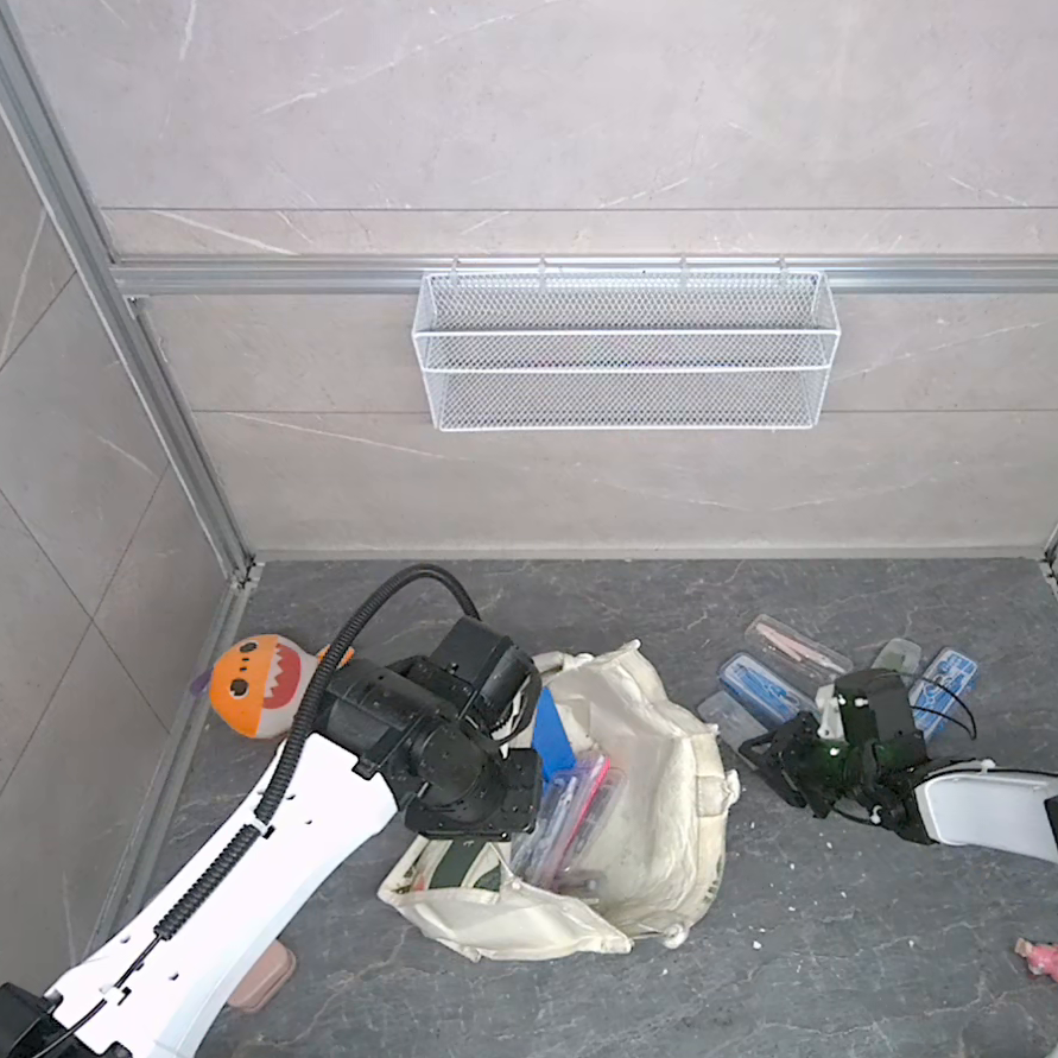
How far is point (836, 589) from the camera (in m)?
1.20
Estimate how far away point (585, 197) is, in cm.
88.5
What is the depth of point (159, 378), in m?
1.01
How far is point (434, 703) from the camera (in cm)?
51.2
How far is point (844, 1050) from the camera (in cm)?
82.2
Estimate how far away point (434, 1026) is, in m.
0.83
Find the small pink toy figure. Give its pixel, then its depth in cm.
(1057, 963), 84.2 cm
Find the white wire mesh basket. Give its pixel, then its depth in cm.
(618, 360), 102.4 cm
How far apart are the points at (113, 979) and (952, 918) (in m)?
0.78
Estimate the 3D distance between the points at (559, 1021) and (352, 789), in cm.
47.6
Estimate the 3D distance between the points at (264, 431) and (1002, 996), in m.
1.06
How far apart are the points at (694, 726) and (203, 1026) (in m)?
0.49
